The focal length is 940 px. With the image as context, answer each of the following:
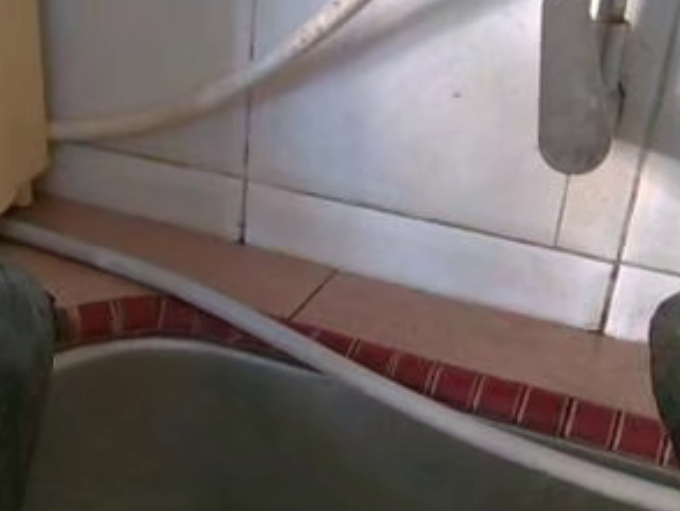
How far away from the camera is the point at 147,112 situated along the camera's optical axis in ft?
1.620

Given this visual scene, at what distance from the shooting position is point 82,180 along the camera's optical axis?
0.527 metres

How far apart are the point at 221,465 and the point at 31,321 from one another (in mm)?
365

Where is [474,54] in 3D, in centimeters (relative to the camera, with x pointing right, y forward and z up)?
(6.1, 42.9, 9.2)

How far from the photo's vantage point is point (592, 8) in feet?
1.241

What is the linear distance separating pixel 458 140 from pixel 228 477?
19.5 cm

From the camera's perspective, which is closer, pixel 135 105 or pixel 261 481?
pixel 261 481

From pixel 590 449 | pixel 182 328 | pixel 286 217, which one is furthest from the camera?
pixel 286 217

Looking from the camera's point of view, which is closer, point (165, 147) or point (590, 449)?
point (590, 449)

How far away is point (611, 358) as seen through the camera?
0.434 m

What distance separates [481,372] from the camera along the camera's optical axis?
1.366 ft

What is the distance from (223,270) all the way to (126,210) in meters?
0.083

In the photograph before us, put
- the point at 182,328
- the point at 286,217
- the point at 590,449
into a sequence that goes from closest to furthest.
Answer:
1. the point at 590,449
2. the point at 182,328
3. the point at 286,217

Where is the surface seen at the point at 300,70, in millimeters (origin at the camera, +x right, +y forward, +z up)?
(-20, 461, 92)

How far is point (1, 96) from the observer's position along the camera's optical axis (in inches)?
17.81

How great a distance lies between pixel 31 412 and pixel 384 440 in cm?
32.6

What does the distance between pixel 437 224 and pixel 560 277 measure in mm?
65

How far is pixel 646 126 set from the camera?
0.415m

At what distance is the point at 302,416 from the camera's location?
415mm

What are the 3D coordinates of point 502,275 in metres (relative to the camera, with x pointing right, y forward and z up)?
(0.079, 0.462, -0.010)

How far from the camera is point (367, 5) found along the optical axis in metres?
0.435

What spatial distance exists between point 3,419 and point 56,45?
46.1cm
